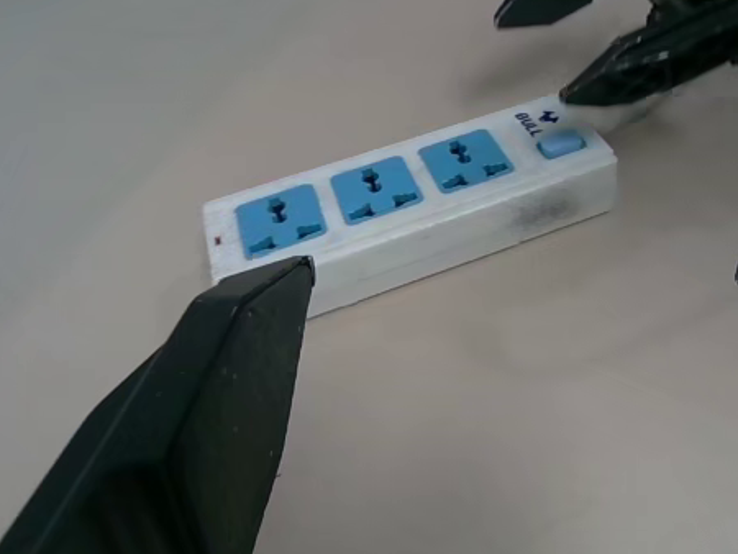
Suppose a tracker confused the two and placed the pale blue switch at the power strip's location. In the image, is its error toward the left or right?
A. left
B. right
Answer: A. left
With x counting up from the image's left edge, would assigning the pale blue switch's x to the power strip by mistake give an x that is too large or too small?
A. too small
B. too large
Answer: B. too large
